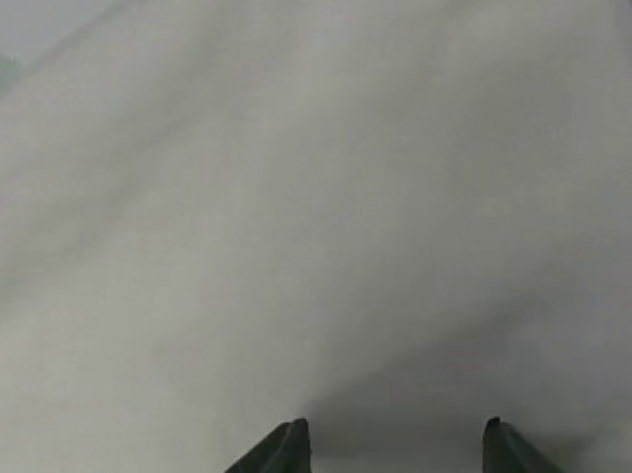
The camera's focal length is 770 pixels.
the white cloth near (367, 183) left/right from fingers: Left 0.5 centimetres.
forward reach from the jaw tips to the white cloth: 3.5 centimetres.
